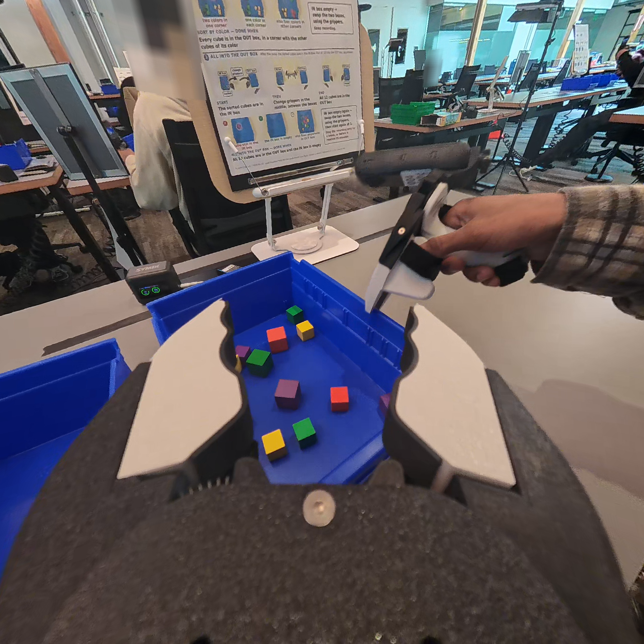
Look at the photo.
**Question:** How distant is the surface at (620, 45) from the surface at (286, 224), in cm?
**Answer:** Somewhere around 648.1 centimeters.

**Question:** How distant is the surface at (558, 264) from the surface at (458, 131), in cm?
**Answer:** Somewhere around 278.4 centimeters.

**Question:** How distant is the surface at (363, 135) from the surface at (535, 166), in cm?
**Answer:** Somewhere around 390.8 centimeters.

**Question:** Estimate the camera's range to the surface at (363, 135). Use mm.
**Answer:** About 540 millimeters.

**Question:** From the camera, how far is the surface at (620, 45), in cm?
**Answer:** The surface at (620, 45) sits about 406.7 centimeters away.

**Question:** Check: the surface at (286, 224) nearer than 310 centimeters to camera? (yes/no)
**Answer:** yes

